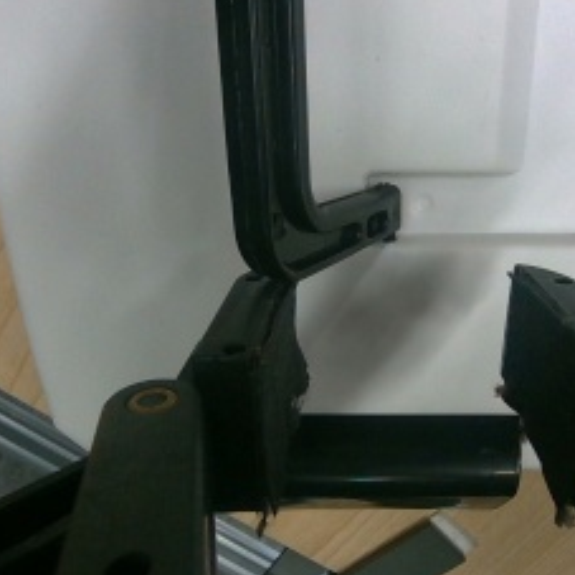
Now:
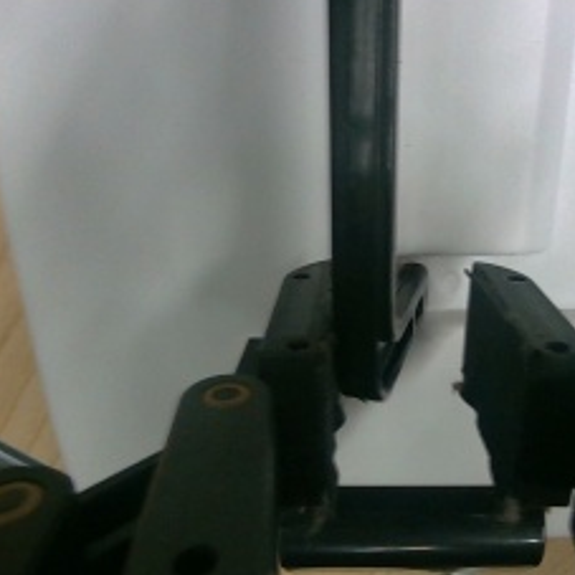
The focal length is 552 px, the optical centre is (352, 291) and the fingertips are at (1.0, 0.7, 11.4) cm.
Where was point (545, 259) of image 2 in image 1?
[518, 179]
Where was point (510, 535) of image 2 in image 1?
[488, 466]
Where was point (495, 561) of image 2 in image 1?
[470, 487]
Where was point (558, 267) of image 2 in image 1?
[530, 185]
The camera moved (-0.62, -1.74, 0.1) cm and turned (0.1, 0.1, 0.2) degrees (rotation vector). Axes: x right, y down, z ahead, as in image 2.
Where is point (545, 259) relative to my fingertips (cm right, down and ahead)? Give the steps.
Match in image 1: (518, 179)
Lens distortion: small
Without the rotation = (518, 179) rotated by (-0.1, -0.1, -0.2) degrees = (517, 179)
Shift in y = 179 − 259 = -80 px
Pixels from centre = 179 − 291 = -112 px
Depth = (focal length × move down − pixels from centre × move ahead) / shift = (552 × (-1.74) − (-112) × 0.1) / (-80) = (-960.48 − (-11.2)) / (-80) = -949.28 / (-80) = 11.9 cm
Right of the camera = (x − centre x) × depth / focal length = (545 − 352) × 11.9 / 552 = 4.2 cm
Down from the camera = (y − centre y) × depth / focal length = (259 − 291) × 11.9 / 552 = -0.7 cm
From the fingertips = (right, down, depth) − fingertips = (4.2, -0.7, 11.9) − (1.0, 0.7, 11.4) = (3.2, -1.4, 0.5) cm
If I closed now, would that point be between the fingertips? maybe
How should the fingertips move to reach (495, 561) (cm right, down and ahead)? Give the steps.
Match in image 1: (470, 487)
Lens distortion: small
Without the rotation = (470, 487) rotated by (-0.1, -0.1, -0.2) degrees = (470, 488)
Shift in y = 488 − 561 = -73 px
Pixels from centre = 488 − 291 = 197 px
Depth = (focal length × move down − pixels from centre × move ahead) / shift = (552 × (-1.74) − 197 × 0.1) / (-73) = (-960.48 − 19.7) / (-73) = -980.18 / (-73) = 13.4 cm
Right of the camera = (x − centre x) × depth / focal length = (495 − 352) × 13.4 / 552 = 3.5 cm
Down from the camera = (y − centre y) × depth / focal length = (561 − 291) × 13.4 / 552 = 6.6 cm
From the fingertips = (right, down, depth) − fingertips = (3.5, 6.6, 13.4) − (1.0, 0.7, 11.4) = (2.5, 5.9, 2.0) cm
If I closed now, would that point be between the fingertips? no
